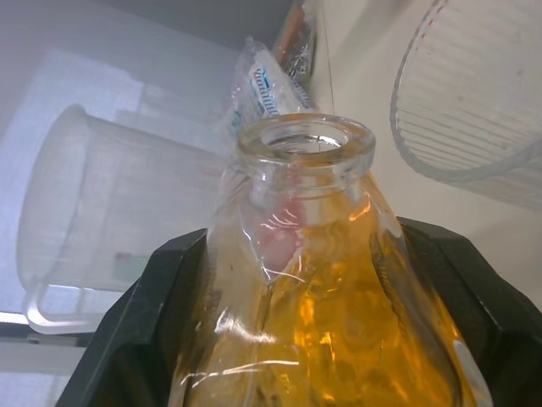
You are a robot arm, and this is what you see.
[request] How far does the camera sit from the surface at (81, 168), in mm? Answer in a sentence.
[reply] The surface at (81, 168) appears at a camera distance of 284 mm.
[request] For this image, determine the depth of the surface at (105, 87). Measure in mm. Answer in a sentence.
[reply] Seen from the camera, the surface at (105, 87) lies at a depth of 758 mm.
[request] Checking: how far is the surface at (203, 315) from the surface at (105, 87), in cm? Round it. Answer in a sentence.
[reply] The actual distance between the surface at (203, 315) and the surface at (105, 87) is close to 83 cm.
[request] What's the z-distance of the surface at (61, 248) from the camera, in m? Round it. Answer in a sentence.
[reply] The surface at (61, 248) appears at a camera distance of 0.27 m.
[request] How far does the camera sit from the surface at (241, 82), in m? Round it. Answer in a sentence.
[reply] Relative to the camera, the surface at (241, 82) sits at a depth of 0.45 m.
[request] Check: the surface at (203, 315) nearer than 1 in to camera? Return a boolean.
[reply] false
